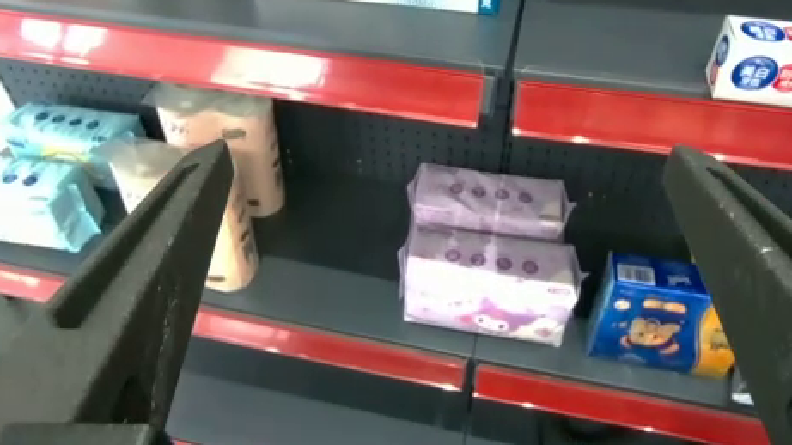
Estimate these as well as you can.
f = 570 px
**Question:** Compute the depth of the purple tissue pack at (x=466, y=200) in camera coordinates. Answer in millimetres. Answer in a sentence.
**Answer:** The purple tissue pack at (x=466, y=200) appears at a camera distance of 746 millimetres.

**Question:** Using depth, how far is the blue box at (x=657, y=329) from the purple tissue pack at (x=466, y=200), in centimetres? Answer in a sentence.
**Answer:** The direct distance between the blue box at (x=657, y=329) and the purple tissue pack at (x=466, y=200) works out to 27.2 centimetres.

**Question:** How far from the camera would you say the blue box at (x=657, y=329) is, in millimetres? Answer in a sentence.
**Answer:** The distance between the lens and the blue box at (x=657, y=329) is 631 millimetres.

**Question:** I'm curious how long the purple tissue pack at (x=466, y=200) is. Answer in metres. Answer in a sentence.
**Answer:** A ruler laid along the purple tissue pack at (x=466, y=200) would read about 0.207 metres.

